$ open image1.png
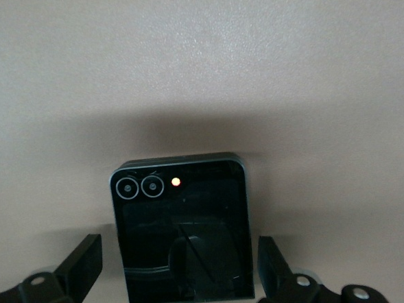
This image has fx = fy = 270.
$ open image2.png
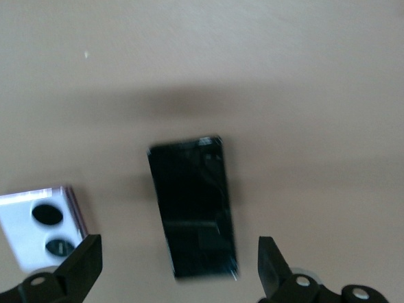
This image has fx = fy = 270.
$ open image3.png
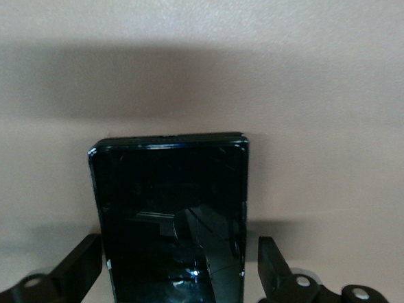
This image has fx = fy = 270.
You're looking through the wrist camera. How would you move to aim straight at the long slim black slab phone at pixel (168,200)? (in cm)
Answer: Left: 0.3 centimetres; up: 3.8 centimetres.
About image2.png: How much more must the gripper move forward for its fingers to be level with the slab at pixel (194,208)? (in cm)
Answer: 9.9 centimetres.
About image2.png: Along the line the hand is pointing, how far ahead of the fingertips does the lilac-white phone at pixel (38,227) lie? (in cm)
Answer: 9.8 centimetres.
